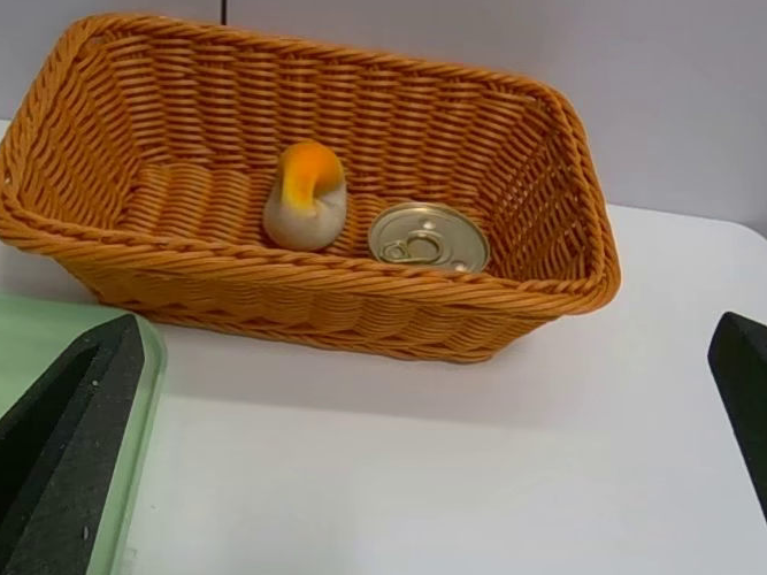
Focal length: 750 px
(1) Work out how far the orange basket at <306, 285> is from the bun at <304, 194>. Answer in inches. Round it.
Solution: 4 inches
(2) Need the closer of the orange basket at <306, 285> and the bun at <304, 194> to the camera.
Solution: the orange basket
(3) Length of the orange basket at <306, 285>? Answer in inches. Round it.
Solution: 12 inches
